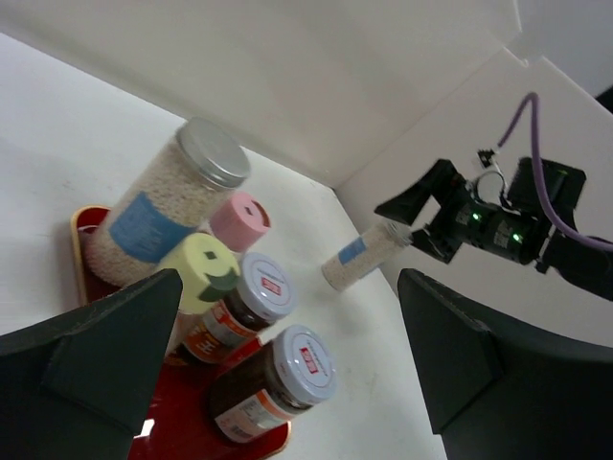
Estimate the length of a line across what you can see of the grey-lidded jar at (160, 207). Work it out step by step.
True span ≈ 15.5 cm
Edges: (95, 275), (229, 136)
Span in pixels = √((229 - 95)² + (275 - 136)²) = 193 px
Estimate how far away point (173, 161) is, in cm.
25.8
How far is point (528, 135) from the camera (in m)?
0.769
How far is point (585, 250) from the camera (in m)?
0.383
